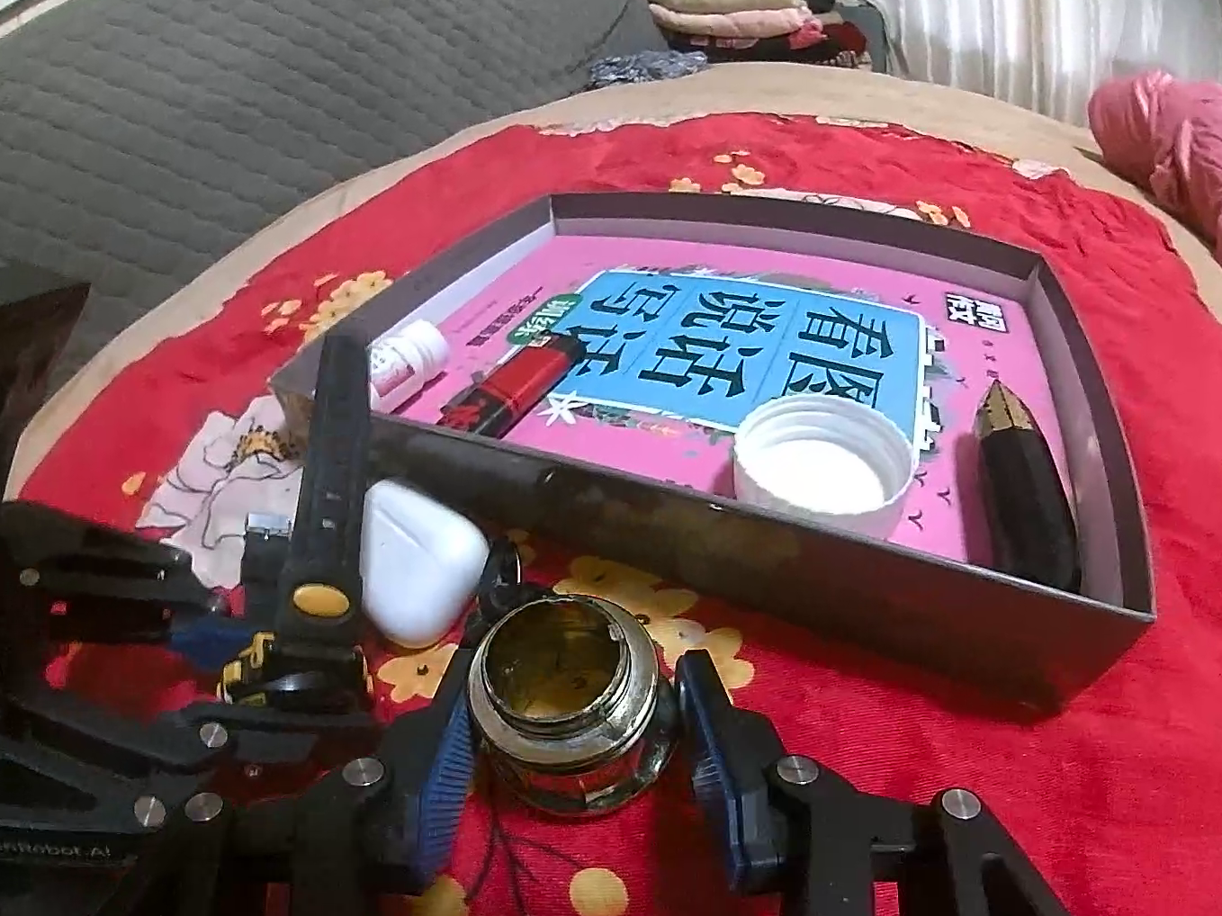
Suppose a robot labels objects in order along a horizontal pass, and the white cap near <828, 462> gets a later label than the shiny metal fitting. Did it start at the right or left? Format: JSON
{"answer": "left"}
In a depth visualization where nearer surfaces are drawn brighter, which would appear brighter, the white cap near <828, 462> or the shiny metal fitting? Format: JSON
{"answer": "the shiny metal fitting"}
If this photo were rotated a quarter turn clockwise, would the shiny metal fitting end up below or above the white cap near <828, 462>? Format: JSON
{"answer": "above"}
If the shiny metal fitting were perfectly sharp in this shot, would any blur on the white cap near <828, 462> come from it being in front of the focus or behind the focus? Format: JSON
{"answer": "behind the focus"}
